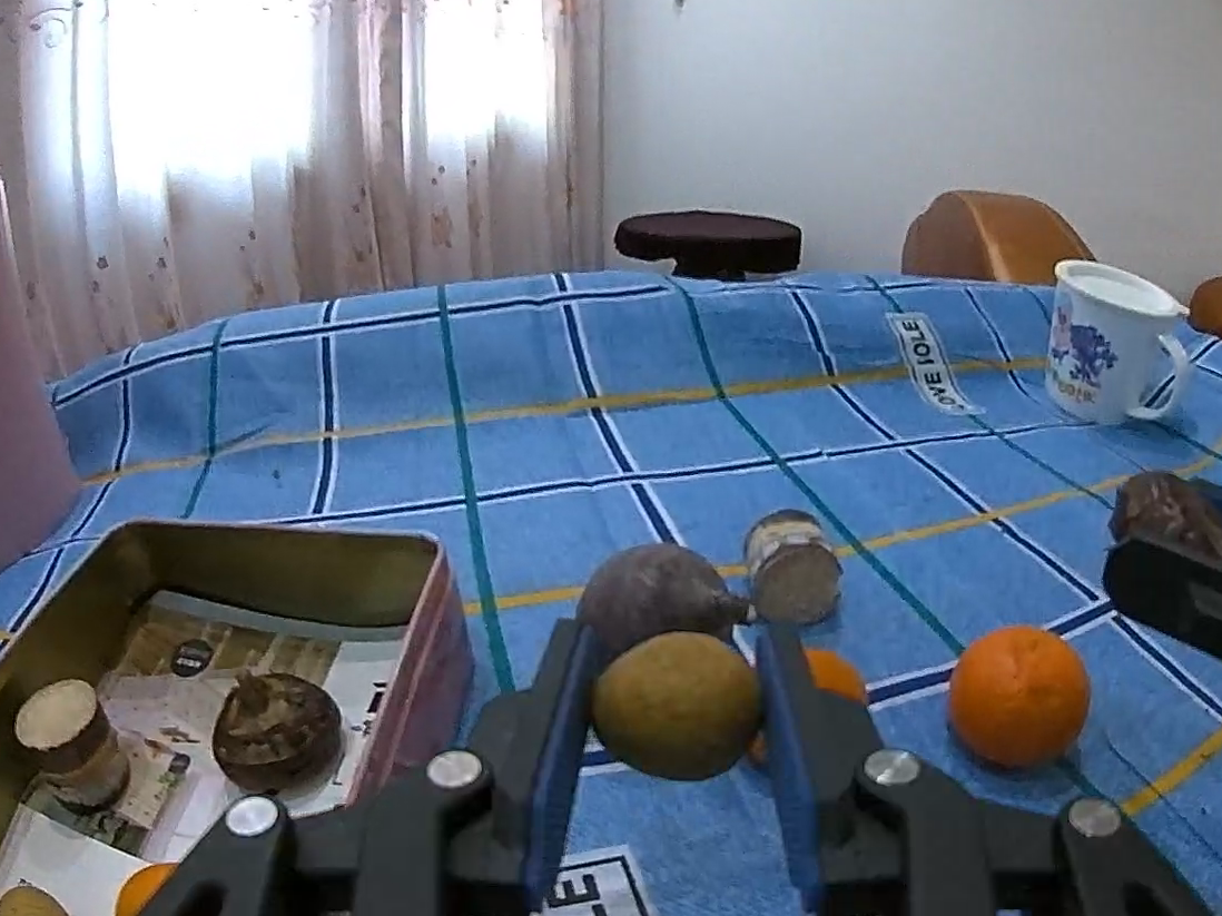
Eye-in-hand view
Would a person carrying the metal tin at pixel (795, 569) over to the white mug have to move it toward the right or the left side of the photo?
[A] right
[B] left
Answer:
[A]
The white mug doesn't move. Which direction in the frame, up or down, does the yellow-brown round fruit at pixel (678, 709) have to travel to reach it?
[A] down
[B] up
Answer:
[B]
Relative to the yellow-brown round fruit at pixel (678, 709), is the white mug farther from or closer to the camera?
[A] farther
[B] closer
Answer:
[A]
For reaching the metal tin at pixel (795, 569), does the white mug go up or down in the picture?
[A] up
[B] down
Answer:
[B]
